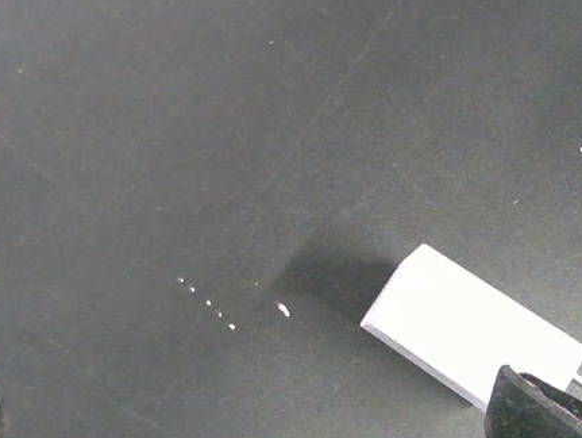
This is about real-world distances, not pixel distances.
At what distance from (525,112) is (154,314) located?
0.164 meters

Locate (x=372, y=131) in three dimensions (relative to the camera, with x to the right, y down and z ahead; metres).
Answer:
(0.032, -0.035, 0.214)

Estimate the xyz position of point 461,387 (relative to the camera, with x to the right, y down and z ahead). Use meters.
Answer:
(0.047, 0.047, 0.153)

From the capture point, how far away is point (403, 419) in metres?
0.192

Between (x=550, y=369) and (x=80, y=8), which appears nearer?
(x=550, y=369)

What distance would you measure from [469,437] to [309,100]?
0.139m

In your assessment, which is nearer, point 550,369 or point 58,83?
point 550,369

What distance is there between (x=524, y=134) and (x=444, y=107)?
3.1cm

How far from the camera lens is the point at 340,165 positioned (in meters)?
0.212

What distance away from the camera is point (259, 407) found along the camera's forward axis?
19.5 centimetres

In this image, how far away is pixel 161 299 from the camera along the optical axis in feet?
0.673

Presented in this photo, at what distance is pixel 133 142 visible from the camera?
220mm

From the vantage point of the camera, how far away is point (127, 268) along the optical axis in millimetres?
208

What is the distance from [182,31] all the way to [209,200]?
7.8 cm

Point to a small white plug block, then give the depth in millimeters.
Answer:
(471, 327), 151 millimeters

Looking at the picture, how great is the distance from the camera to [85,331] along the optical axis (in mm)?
204

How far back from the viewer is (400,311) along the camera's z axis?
0.154m

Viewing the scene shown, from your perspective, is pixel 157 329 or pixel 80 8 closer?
pixel 157 329
